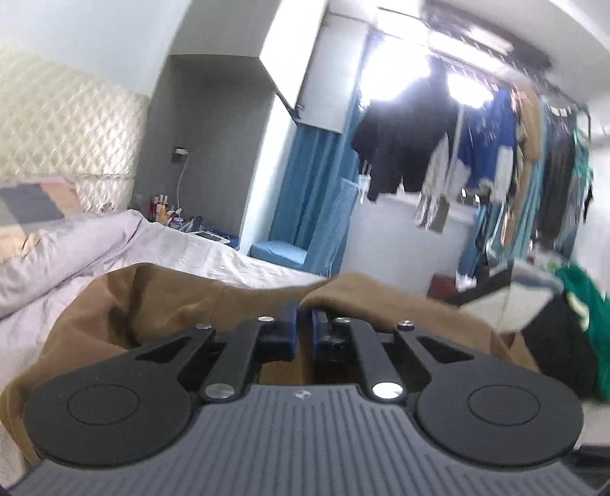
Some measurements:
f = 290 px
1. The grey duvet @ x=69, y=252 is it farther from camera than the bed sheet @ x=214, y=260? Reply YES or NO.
NO.
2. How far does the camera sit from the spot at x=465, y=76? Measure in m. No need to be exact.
I'd estimate 1.65 m.
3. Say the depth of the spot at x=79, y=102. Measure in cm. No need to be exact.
Close to 65 cm.
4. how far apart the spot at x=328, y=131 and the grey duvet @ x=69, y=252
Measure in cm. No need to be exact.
Estimated: 210 cm.
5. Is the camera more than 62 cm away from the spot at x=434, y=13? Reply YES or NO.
YES.
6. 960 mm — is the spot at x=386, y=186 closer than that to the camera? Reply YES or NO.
NO.
